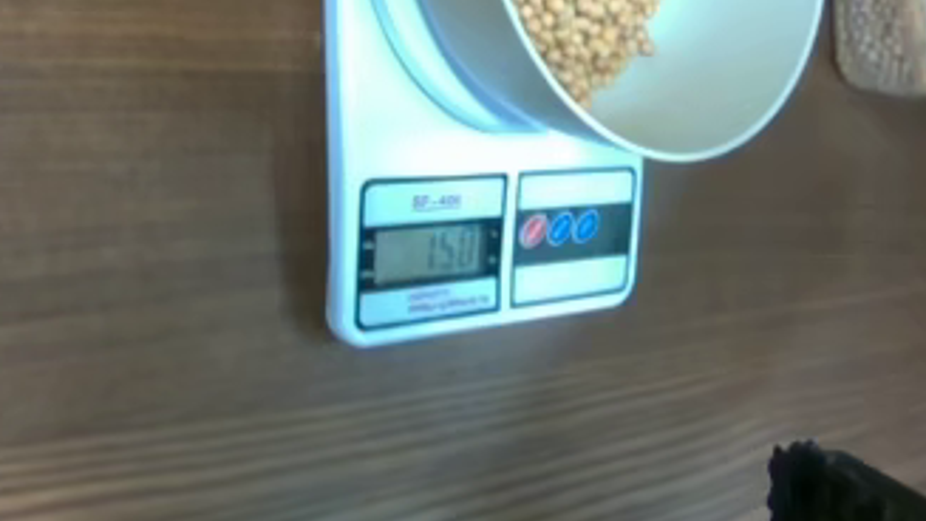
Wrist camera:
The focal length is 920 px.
Prompt: How much further along its pointing direction must the tool tip go to reach the level of the scale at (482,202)?
A) 23.9 cm B) 14.5 cm
Response: A

Prompt: Figure out the distance from the fingertips to the display.
A) 24.9 cm B) 119.3 cm C) 11.4 cm D) 54.5 cm
Response: A

Prompt: If you want to line up with the scale, is it a left or a right move?
A) left B) right
Response: B

